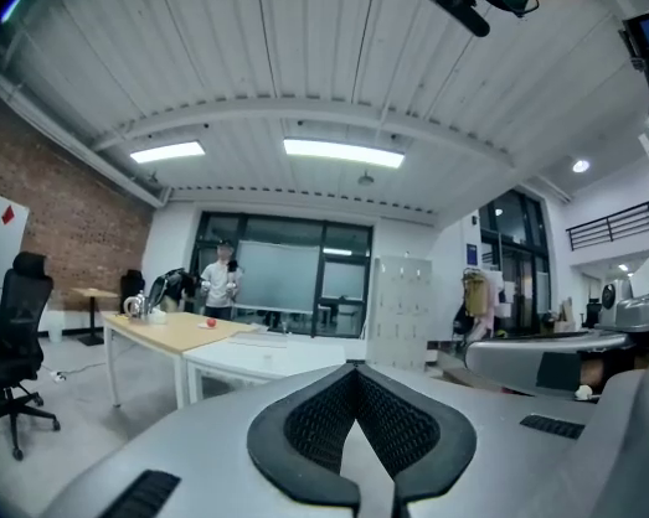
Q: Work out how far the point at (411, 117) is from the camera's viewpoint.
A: Approximately 1.46 m
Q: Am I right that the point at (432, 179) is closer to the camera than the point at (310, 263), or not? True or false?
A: True
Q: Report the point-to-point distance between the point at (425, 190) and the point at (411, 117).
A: Approximately 1.39 m
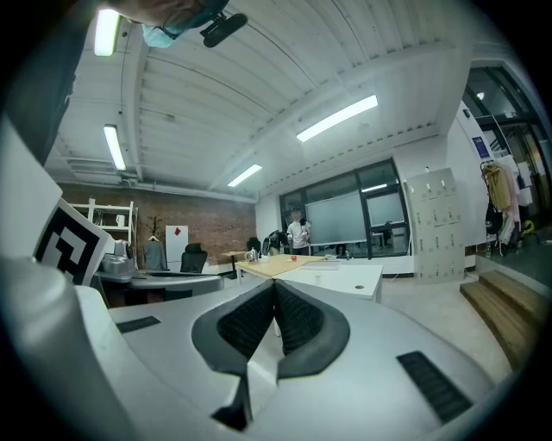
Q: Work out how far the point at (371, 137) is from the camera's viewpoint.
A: Approximately 2.08 m
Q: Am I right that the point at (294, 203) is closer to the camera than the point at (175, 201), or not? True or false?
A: False
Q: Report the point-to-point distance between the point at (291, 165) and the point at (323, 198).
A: Approximately 1.28 m
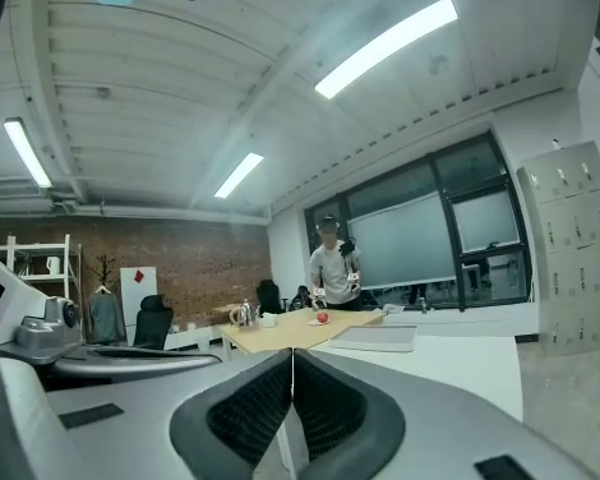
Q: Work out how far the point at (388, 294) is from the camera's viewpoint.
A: Approximately 2.87 m
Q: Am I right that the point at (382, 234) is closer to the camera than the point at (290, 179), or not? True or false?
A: True
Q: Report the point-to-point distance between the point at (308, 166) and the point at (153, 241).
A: Approximately 3.05 m
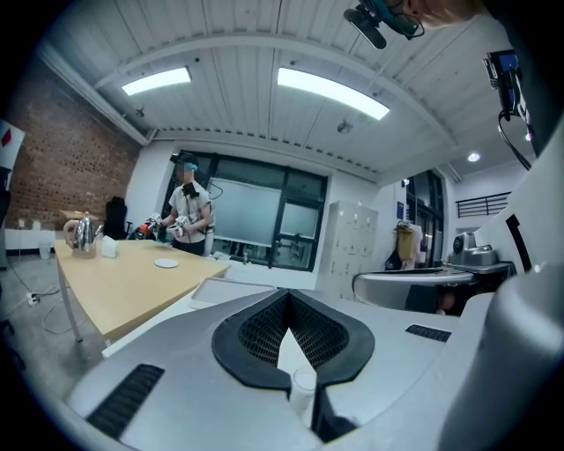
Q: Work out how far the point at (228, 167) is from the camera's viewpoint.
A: Approximately 2.73 m
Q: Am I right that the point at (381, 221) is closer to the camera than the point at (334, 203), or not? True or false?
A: False
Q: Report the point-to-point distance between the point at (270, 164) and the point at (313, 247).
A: Approximately 2.06 m
